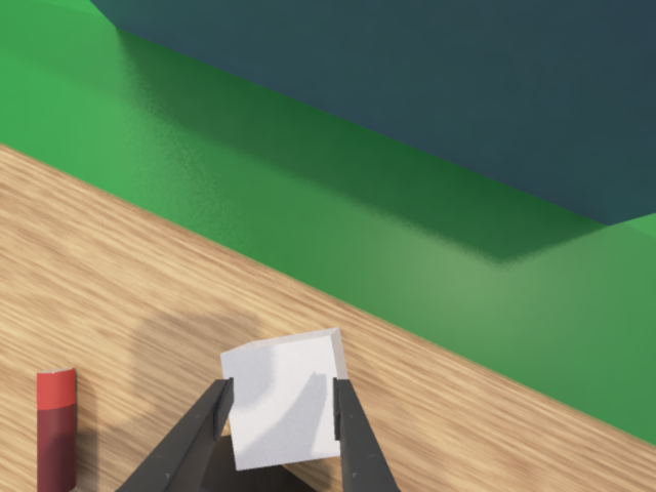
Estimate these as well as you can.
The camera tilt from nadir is 8 degrees.
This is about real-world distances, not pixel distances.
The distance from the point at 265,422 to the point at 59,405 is 9.9 centimeters.
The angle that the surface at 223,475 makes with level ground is 90 degrees.
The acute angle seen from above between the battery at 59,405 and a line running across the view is 86 degrees.
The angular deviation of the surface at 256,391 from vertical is 90 degrees.
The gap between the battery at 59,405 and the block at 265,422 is 7.8 centimeters.
